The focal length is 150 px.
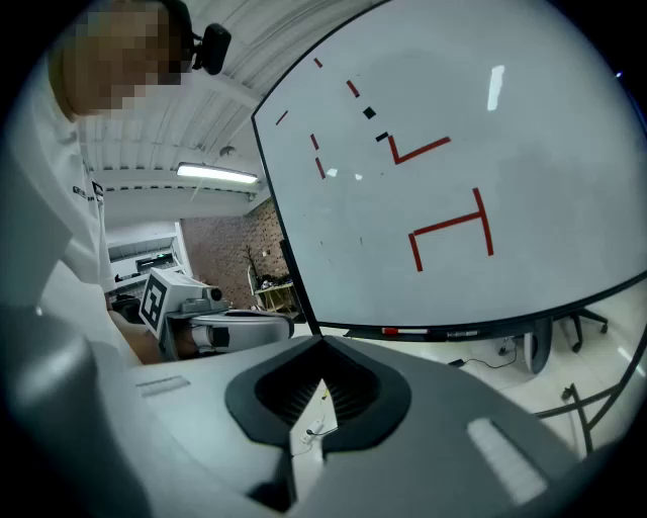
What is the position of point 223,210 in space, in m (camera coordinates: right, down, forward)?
(-2.165, -1.025, 2.857)

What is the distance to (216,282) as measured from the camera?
159.54 inches

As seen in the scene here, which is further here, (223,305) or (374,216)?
(374,216)

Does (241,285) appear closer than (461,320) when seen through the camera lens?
No

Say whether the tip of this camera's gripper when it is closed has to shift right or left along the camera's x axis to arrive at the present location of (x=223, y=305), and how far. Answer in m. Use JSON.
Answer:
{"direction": "left", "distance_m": 0.133}

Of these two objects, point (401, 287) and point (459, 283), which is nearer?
point (459, 283)

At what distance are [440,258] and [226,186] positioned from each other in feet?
11.47

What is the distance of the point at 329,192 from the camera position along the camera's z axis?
0.37m

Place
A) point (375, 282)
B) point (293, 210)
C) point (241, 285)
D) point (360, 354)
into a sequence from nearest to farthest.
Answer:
point (360, 354) → point (375, 282) → point (293, 210) → point (241, 285)

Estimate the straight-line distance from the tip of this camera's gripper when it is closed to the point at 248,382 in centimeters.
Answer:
6.5

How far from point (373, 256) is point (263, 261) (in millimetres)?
3326

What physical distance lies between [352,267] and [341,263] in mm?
34

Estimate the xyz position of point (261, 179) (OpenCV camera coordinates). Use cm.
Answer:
(-131.6, -164.4, 283.5)

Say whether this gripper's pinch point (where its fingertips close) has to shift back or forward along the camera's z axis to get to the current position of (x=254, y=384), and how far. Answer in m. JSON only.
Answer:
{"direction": "back", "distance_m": 0.061}

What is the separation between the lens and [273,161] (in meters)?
0.46

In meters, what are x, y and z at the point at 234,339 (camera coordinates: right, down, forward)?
(-0.086, 0.076, 0.122)

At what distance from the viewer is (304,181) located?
0.41 metres

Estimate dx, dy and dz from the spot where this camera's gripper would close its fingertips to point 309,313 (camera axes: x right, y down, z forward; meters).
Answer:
(-0.046, 0.142, 0.418)

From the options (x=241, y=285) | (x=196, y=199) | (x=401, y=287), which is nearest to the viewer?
(x=401, y=287)

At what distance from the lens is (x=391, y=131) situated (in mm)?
242

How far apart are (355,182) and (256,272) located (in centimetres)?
359.9

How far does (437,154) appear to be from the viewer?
21.0 centimetres

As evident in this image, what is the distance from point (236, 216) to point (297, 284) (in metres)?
3.75

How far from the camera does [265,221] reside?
3.11 metres

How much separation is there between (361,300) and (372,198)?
0.839ft

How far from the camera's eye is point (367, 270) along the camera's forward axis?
0.36m

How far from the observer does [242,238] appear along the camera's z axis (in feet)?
11.35
